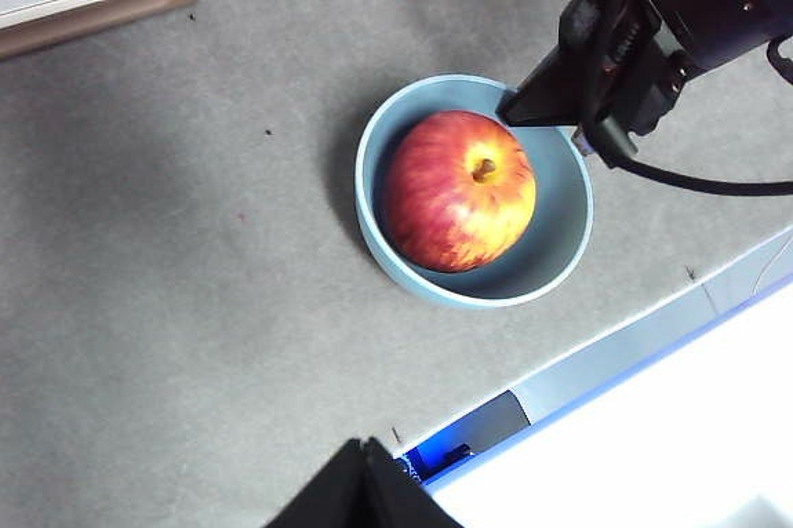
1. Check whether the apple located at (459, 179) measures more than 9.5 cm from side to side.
no
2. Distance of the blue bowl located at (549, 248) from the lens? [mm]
314 mm
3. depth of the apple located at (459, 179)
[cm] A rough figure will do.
29 cm
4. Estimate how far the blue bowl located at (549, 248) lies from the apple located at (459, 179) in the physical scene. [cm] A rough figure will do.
6 cm
